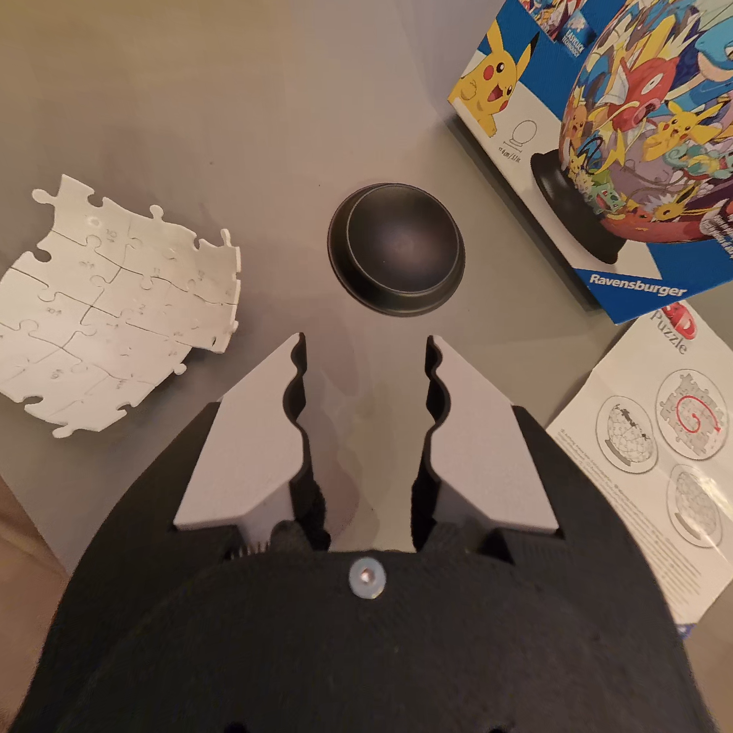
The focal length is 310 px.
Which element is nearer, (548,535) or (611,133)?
(548,535)

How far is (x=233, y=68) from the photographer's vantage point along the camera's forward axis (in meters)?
0.198

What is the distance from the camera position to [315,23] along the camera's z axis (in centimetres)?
21.5

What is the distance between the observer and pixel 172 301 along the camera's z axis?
164 mm

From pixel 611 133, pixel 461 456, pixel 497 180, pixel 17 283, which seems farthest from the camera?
pixel 497 180

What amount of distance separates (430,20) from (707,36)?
19.0cm

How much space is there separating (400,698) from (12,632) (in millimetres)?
204

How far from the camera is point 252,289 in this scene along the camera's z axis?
0.178 m

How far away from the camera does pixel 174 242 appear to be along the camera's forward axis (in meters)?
0.158

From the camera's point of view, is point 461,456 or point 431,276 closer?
point 461,456

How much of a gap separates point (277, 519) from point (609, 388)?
23.5 cm

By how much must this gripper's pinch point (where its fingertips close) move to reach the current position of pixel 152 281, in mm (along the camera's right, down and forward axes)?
(-114, -30, 11)

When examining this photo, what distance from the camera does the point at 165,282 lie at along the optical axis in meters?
0.164

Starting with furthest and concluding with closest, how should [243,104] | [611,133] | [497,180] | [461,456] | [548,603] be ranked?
1. [497,180]
2. [243,104]
3. [611,133]
4. [461,456]
5. [548,603]

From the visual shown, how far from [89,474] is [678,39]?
13.17 inches

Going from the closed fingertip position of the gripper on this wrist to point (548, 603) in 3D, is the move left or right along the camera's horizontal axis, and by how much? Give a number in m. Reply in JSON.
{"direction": "right", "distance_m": 0.027}

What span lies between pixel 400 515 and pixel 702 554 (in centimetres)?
20.3

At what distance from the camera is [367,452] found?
17.6cm

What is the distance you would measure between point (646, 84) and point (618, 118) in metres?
0.014

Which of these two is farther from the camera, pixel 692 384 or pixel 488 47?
pixel 692 384

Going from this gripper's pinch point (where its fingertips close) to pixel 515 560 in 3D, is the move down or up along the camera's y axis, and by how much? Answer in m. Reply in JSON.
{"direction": "down", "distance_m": 0.050}

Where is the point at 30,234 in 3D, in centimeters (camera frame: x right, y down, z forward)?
(-17.6, -6.9, 16.1)

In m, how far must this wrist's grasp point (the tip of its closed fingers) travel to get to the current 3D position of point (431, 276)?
0.067

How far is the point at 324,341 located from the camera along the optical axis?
18.2 centimetres

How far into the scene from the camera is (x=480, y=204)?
21.8cm

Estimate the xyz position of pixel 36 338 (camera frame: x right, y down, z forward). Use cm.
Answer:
(-15.1, -1.3, 14.1)

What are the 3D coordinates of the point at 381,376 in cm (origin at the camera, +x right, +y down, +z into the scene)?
(0.9, 0.6, 18.5)
